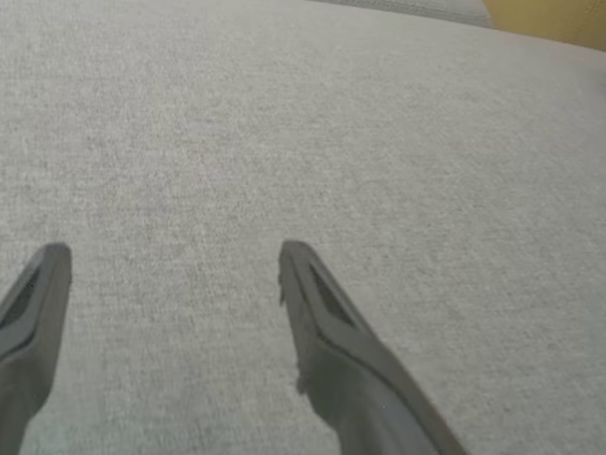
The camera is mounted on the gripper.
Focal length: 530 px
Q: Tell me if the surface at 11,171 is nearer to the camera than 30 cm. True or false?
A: true
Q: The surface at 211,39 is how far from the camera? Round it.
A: 27 cm
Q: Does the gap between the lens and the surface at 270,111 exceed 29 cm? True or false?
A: false
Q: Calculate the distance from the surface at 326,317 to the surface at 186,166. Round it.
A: 11 cm
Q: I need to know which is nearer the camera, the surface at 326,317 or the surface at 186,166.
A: the surface at 326,317
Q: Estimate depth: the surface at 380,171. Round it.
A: 22 cm
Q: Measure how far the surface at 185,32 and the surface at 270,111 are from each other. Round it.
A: 8 cm
